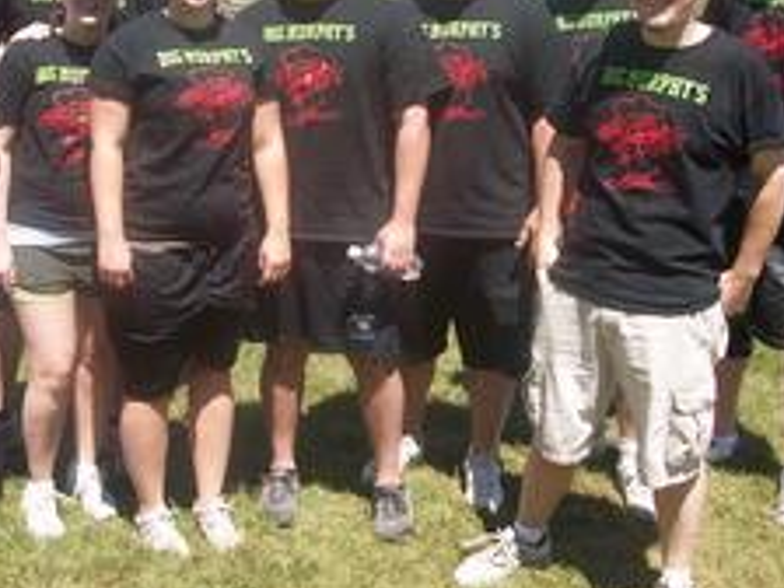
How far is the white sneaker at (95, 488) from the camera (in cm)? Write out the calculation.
Opposite edges: (77, 462), (102, 521)
True size parallel to the image plane ≈ 18.3 cm
Size in the image = √((102 − 77)² + (521 − 462)²) = 64 px
Focal length ≈ 1340 px
Depth = focal length × true size / size in the image = 1340 × 18.3 / 64 = 383.2 cm
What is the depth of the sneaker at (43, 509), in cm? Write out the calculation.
Opposite edges: (36, 481), (47, 539)
True size parallel to the image plane ≈ 16.6 cm
Size in the image = √((47 − 36)² + (539 − 481)²) = 59 px
Depth = focal length × true size / size in the image = 1340 × 16.6 / 59 = 377.0 cm
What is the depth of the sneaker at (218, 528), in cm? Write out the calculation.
Opposite edges: (207, 502), (228, 551)
True size parallel to the image plane ≈ 14.6 cm
Size in the image = √((228 − 207)² + (551 − 502)²) = 53 px
Depth = focal length × true size / size in the image = 1340 × 14.6 / 53 = 369.1 cm
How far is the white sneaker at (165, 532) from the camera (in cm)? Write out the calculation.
Opposite edges: (156, 507), (180, 557)
True size parallel to the image plane ≈ 14.8 cm
Size in the image = √((180 − 156)² + (557 − 507)²) = 55 px
Depth = focal length × true size / size in the image = 1340 × 14.8 / 55 = 360.6 cm
